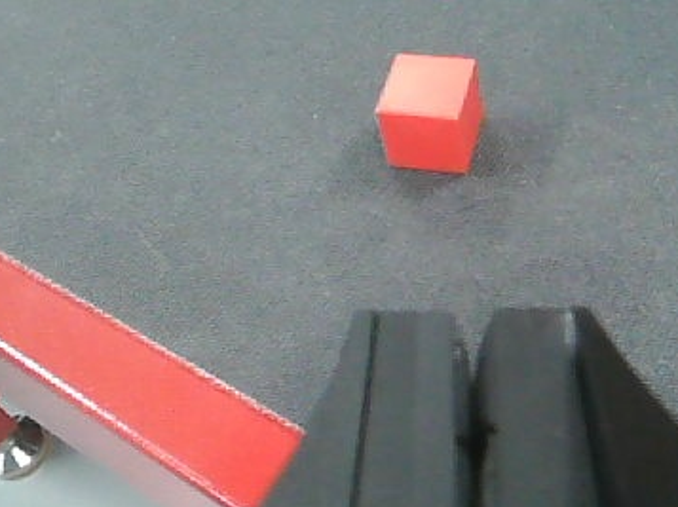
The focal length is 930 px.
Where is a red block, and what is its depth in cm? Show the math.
Location: (432, 107)
Edges: (423, 170), (436, 58)
Apparent size = sqrt((436 - 423)^2 + (170 - 58)^2) = 113 px
Real size: about 4.6 cm
Distance from the camera = focal length * real size / apparent size = 930 * 4.6 / 113 = 37.9 cm
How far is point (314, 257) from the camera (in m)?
0.364
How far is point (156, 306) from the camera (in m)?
0.355
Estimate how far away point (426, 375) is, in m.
0.099
